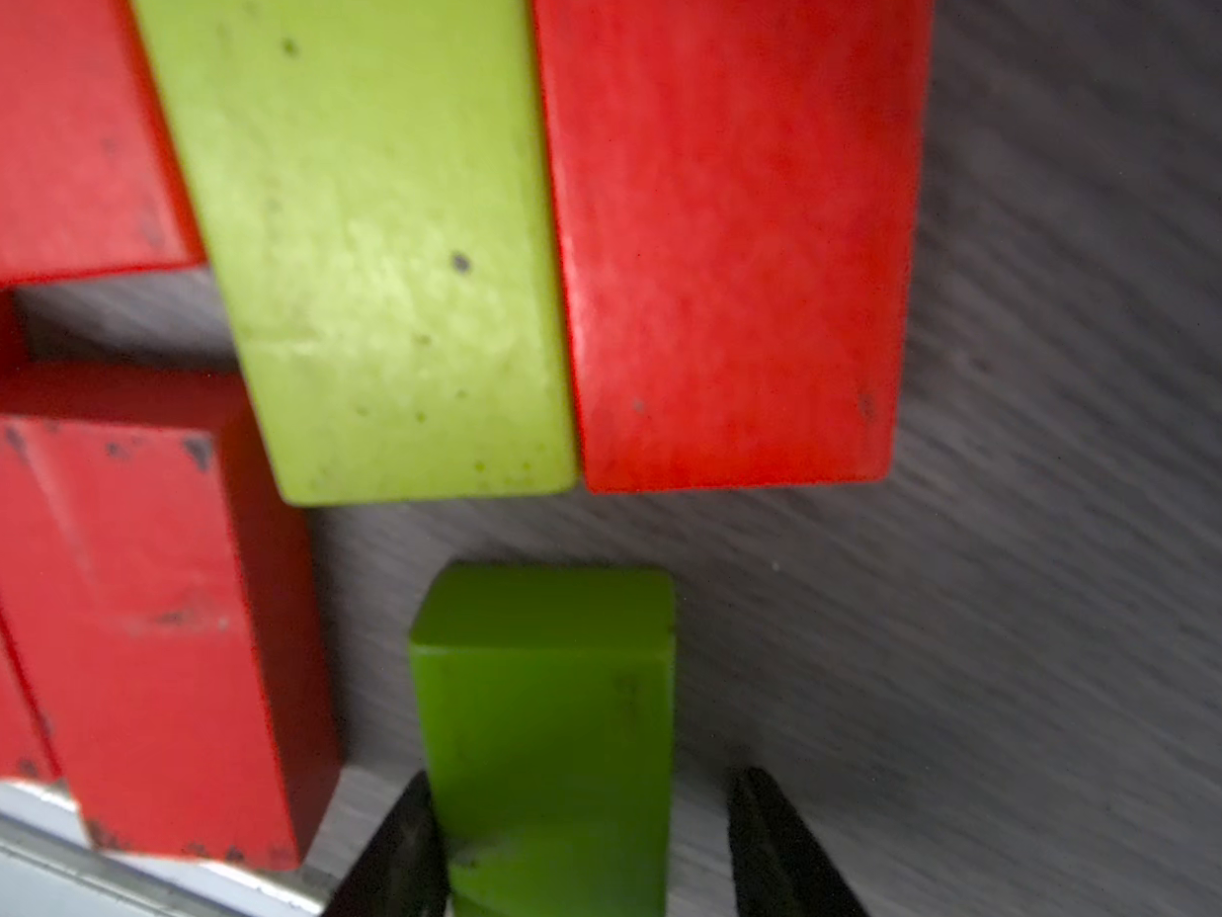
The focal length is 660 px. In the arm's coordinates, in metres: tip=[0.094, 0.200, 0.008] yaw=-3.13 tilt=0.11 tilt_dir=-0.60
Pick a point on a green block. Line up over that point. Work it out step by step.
Green block: at (545, 728)
Where the gripper would land: (609, 801)
Offset right in the image ≈ -0.007 m
Offset up in the image ≈ 0.024 m
Image right, in the arm's axes = (cos(yaw), sin(yaw)) = (cos(-3.13), sin(-3.13)) = (-1.000, -0.012)
Image up, in the arm's axes = (-sin(yaw), cos(yaw)) = (0.012, -1.000)
Move = offset right · image right + offset up · image up = -0.007 · (-1.000, -0.012) + 0.024 · (0.012, -1.000) = (0.007, -0.024) m
Goal = tip + move = (0.094, 0.200) + (0.007, -0.024) = (0.101, 0.176) m
Length of the move = √(0.007² + (-0.024)²) = 0.025 m
Lined up before the move (within 0.02 m)? 0.025 ≥ 0.02, so no
